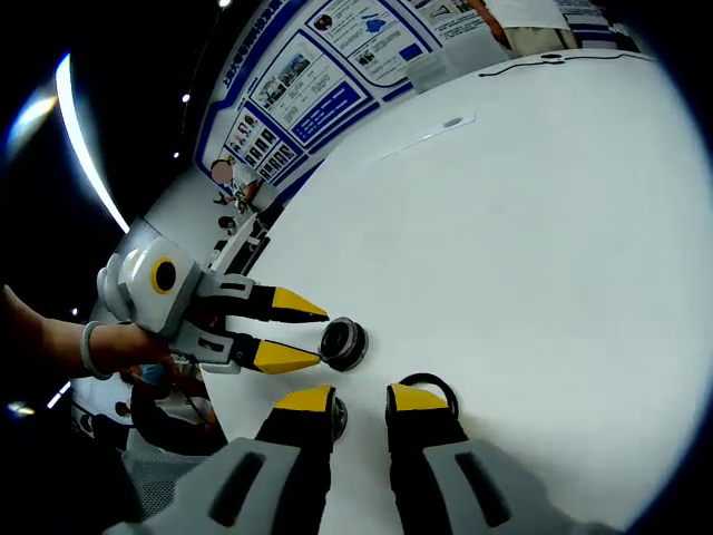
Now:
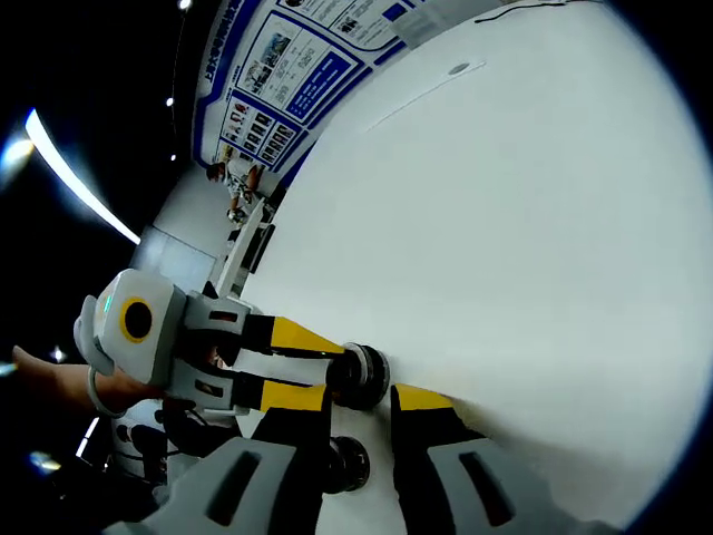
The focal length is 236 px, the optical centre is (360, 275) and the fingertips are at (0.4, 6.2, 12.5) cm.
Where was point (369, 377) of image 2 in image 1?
[351, 345]
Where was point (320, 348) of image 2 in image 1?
[309, 310]
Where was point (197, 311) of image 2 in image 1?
[209, 283]
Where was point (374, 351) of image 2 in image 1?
[361, 328]
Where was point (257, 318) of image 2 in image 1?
[261, 288]
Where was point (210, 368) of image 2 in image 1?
[213, 330]
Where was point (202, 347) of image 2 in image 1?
[208, 313]
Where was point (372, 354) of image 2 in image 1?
[359, 329]
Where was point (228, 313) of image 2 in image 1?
[238, 284]
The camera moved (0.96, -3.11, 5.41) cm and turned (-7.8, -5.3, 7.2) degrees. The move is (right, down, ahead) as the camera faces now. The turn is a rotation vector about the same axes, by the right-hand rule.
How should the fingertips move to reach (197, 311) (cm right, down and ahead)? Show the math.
Match in image 1: (209, 283)
Lens distortion: too large to triangulate
Estimated depth: about 14.1 cm
Right of the camera: about -11.9 cm
Down from the camera: about 2.6 cm
Offset = (right, down, depth) - fingertips = (-11.9, 2.6, 14.1) - (0.4, 6.2, 12.5) = (-12.3, -3.6, 1.6) cm
If I closed now, would that point be between the fingertips? no
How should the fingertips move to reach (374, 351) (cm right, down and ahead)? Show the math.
Match in image 1: (361, 328)
Lens distortion: small
With the camera's turn undone = (361, 328) rotated by (7.8, 5.3, -7.2) degrees = (387, 293)
Parallax in y = 293 - 351 = -58 px
Pixels from centre = 293 - 275 = 18 px
Depth = (focal length * move down - pixels from centre * move ahead) / parallax = (236 * (-3.11) - 18 * 5.41) / (-58) = (-733.96 - 97.38) / (-58) = -831.34 / (-58) = 14.3 cm
Right of the camera: about 0.9 cm
Down from the camera: about 4.8 cm
Offset = (right, down, depth) - fingertips = (0.9, 4.8, 14.3) - (0.4, 6.2, 12.5) = (0.5, -1.4, 1.8) cm
If I closed now, would that point be between the fingertips? no
